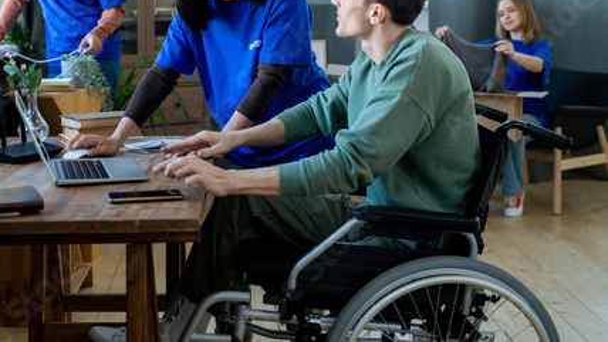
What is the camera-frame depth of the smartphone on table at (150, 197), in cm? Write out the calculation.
Edges: (107, 198), (182, 194)
True span parallel to the image plane ≈ 15.6 cm
Apparent span = √((182 − 107)² + (198 − 194)²) = 75 px
Focal length ≈ 840 px
Distance = focal length × true span ÷ apparent span = 840 × 15.6 ÷ 75 = 174.7 cm
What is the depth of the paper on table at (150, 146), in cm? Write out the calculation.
Edges: (121, 148), (179, 140)
True span parallel to the image plane ≈ 16.6 cm
Apparent span = √((179 − 121)² + (148 − 140)²) = 59 px
Distance = focal length × true span ÷ apparent span = 840 × 16.6 ÷ 59 = 236.3 cm
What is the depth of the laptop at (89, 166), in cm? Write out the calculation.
Edges: (15, 100), (147, 178)
True span parallel to the image plane ≈ 36.7 cm
Apparent span = √((147 − 15)² + (178 − 100)²) = 153 px
Distance = focal length × true span ÷ apparent span = 840 × 36.7 ÷ 153 = 201.5 cm
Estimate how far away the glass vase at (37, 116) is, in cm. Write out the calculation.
Edges: (27, 90), (45, 140)
True span parallel to the image plane ≈ 14.7 cm
Apparent span = √((45 − 27)² + (140 − 90)²) = 53 px
Distance = focal length × true span ÷ apparent span = 840 × 14.7 ÷ 53 = 233.0 cm
